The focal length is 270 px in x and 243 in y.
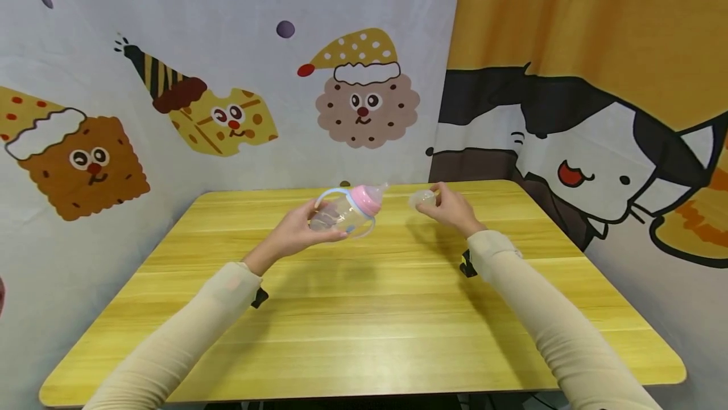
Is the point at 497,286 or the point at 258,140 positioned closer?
the point at 497,286

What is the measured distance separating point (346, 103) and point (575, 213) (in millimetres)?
643

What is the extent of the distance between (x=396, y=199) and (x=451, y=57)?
0.416 metres

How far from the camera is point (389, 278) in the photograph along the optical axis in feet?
1.847

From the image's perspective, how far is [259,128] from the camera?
71.2cm

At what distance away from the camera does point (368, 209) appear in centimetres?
45.1

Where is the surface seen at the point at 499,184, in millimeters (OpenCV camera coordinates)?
(436, -72, 845)

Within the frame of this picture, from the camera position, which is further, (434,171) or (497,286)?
(434,171)

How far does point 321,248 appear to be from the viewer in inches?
24.96

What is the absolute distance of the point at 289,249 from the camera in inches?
16.67

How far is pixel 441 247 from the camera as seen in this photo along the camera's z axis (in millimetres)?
630

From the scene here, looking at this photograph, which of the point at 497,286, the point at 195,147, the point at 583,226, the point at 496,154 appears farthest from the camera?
the point at 496,154

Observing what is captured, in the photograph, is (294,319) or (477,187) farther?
(477,187)

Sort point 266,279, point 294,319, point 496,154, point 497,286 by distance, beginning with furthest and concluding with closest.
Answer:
1. point 496,154
2. point 266,279
3. point 294,319
4. point 497,286

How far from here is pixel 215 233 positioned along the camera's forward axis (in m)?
0.687

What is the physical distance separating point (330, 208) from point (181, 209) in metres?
0.516

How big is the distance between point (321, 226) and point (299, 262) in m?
0.156

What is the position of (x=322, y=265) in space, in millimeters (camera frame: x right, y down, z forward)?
(-88, 148, 594)

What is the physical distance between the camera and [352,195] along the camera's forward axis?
0.447m

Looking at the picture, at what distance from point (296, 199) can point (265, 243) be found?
0.414 meters

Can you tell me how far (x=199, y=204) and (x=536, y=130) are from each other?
98.6cm

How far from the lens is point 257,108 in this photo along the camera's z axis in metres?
0.676

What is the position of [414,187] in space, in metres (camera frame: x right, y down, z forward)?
(0.185, -0.068, 0.936)
